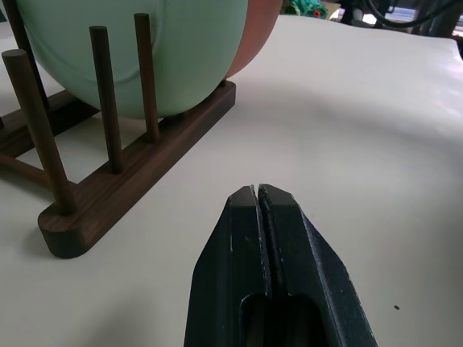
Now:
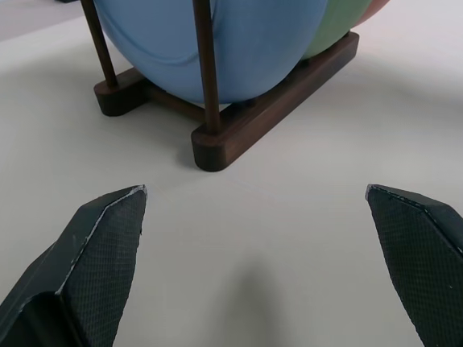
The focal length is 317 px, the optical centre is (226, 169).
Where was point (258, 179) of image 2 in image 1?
[126, 262]
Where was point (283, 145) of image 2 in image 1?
[158, 212]
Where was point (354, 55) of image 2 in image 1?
[234, 103]
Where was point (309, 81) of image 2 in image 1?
[187, 135]
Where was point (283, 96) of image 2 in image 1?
[156, 155]
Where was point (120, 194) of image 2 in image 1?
on the gripper
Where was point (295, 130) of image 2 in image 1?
[173, 191]
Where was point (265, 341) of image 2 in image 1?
out of view
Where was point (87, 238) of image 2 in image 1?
on the gripper
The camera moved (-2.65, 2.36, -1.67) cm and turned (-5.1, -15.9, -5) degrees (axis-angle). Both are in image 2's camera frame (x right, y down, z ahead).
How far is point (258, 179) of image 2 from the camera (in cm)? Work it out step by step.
In image 1: (126, 262)
Lens distortion: small
Corrected for the turn = (126, 262) rotated by (5.1, 15.9, 5) degrees = (212, 224)
Parallax in x = 212 - 258 = -46 px
Pixels from centre = 212 - 226 = -14 px
Depth = (focal length · move right - pixels from centre · move ahead) / parallax = (317 · (-2.65) - (-14) · (-1.67)) / (-46) = (-840.05 - 23.38) / (-46) = -863.43 / (-46) = 18.8 cm
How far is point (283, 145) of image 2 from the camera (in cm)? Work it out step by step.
In image 1: (158, 212)
Lens distortion: small
Corrected for the turn = (158, 212) rotated by (5.1, 15.9, 5) degrees = (245, 181)
Parallax in x = 245 - 283 = -38 px
Pixels from centre = 245 - 226 = 19 px
Depth = (focal length · move right - pixels from centre · move ahead) / parallax = (317 · (-2.65) - 19 · (-1.67)) / (-38) = (-840.05 - (-31.73)) / (-38) = -808.32 / (-38) = 21.3 cm
